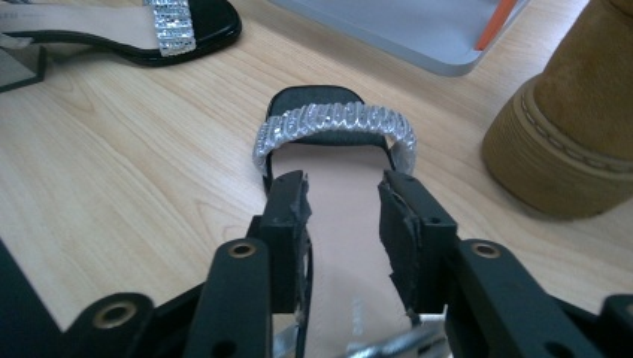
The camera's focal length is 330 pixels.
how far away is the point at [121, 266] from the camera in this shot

196mm

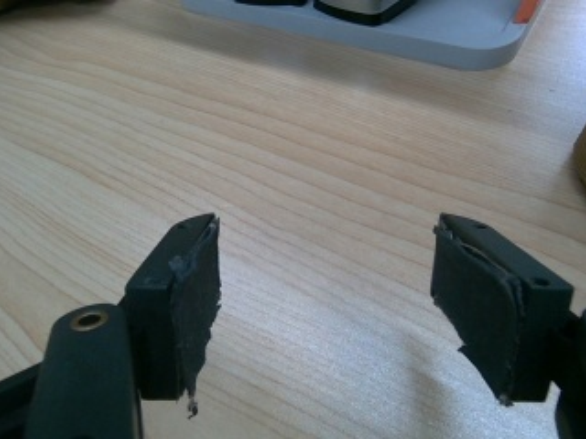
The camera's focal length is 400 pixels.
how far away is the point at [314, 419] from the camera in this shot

120mm

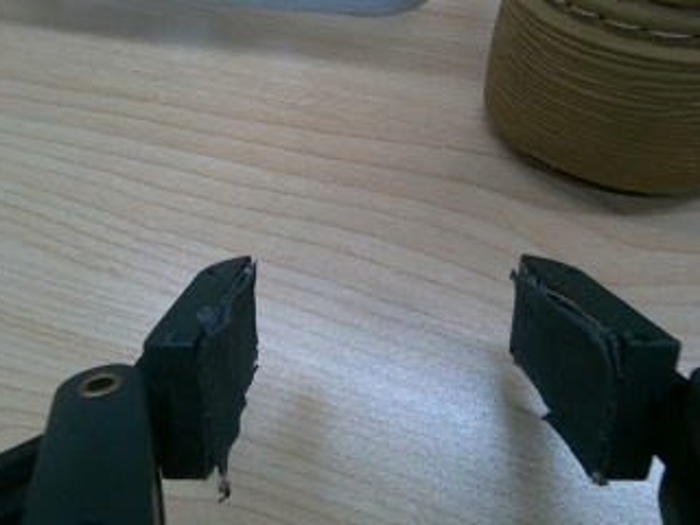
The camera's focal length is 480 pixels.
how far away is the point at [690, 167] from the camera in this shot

124mm

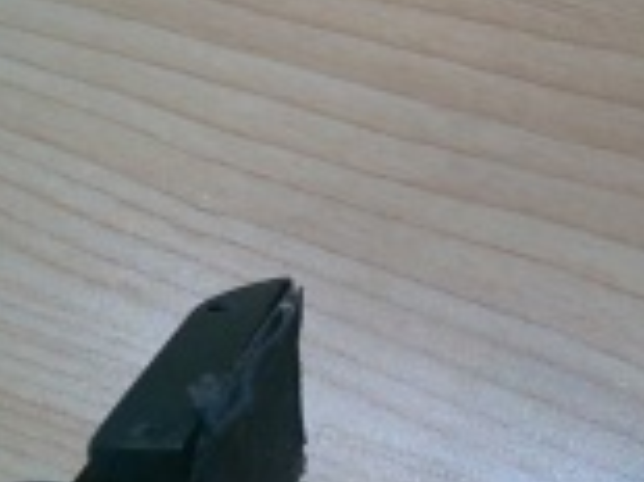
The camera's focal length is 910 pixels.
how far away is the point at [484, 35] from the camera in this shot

169mm

